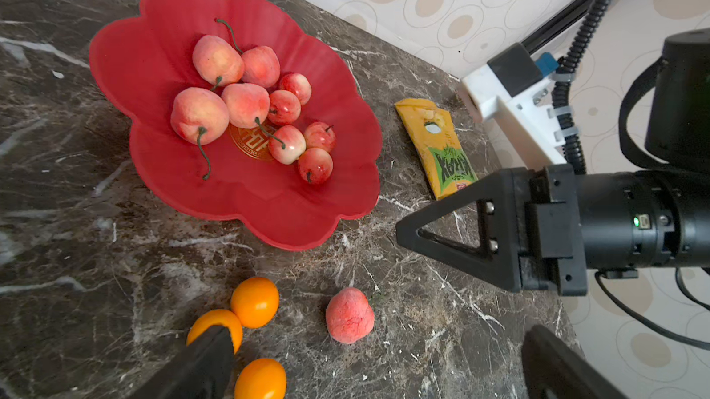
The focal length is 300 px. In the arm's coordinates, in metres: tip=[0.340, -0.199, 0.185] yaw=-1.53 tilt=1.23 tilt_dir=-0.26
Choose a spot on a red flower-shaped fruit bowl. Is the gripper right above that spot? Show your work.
Red flower-shaped fruit bowl: pixel (162, 43)
Going straight down, the gripper lands at: (210, 381)
Error right in the picture ~ -0.117 m
Error up in the picture ~ 0.209 m
Picture right, in the arm's axes = (cos(yaw), sin(yaw)) = (cos(-1.53), sin(-1.53)) = (0.041, -0.999)
Picture up, in the arm's axes = (-sin(yaw), cos(yaw)) = (0.999, 0.041)
Move = error right * picture right + error up * picture up = -0.117 * (0.041, -0.999) + 0.209 * (0.999, 0.041) = (0.204, 0.125) m
New position = tip + move = (0.340, -0.199) + (0.204, 0.125) = (0.544, -0.074) m
Length of the move = sqrt(0.204**2 + 0.125**2) = 0.239 m
Lined up (within 0.02 m)? 0.239 >= 0.02, so no
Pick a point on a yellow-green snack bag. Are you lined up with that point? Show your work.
Yellow-green snack bag: pixel (443, 155)
Going straight down, the gripper lands at: (210, 381)
Error right in the picture ~ 0.269 m
Error up in the picture ~ 0.313 m
Picture right, in the arm's axes = (cos(yaw), sin(yaw)) = (cos(-1.53), sin(-1.53)) = (0.041, -0.999)
Picture up, in the arm's axes = (-sin(yaw), cos(yaw)) = (0.999, 0.041)
Move = error right * picture right + error up * picture up = 0.269 * (0.041, -0.999) + 0.313 * (0.999, 0.041) = (0.324, -0.256) m
New position = tip + move = (0.340, -0.199) + (0.324, -0.256) = (0.664, -0.455) m
Length of the move = sqrt(0.324**2 + (-0.256)**2) = 0.413 m
Lined up (within 0.02 m)? 0.413 >= 0.02, so no
